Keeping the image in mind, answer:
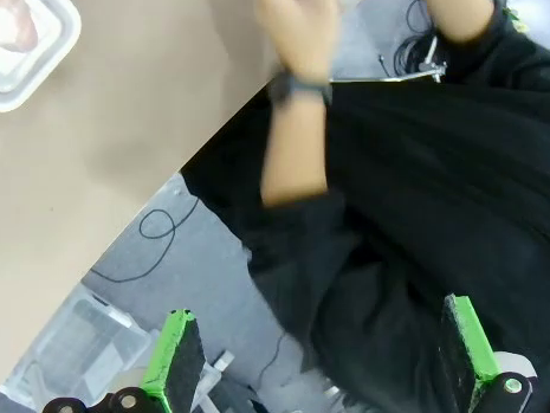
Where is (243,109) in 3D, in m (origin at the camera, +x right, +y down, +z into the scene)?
(-0.050, -0.146, 0.642)

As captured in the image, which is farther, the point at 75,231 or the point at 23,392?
the point at 23,392

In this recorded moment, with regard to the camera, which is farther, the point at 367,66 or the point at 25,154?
the point at 367,66

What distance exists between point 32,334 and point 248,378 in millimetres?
1779

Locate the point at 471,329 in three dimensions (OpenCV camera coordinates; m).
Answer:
(0.054, 0.034, 0.108)

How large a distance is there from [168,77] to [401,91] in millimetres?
306

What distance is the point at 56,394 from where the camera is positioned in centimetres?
148.3

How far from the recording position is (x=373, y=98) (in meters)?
0.556

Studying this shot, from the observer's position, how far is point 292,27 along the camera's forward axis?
0.410 m

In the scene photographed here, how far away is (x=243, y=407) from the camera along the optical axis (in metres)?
2.010

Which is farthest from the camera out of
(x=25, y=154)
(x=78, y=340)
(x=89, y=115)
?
(x=78, y=340)

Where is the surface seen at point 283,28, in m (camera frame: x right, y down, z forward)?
(0.006, -0.178, 0.411)

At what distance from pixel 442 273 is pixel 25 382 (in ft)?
4.790

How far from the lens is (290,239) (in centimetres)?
45.2

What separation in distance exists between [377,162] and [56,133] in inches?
15.06

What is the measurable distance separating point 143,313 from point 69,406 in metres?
1.685

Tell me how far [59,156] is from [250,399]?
75.64 inches

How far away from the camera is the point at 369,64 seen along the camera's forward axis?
188.5 centimetres

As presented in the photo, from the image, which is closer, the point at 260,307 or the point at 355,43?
the point at 355,43

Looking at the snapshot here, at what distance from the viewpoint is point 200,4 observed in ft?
1.659

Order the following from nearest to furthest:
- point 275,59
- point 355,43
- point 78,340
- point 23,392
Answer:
point 275,59, point 23,392, point 78,340, point 355,43

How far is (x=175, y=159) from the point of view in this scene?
56.5 cm

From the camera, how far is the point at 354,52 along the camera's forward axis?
1813 mm
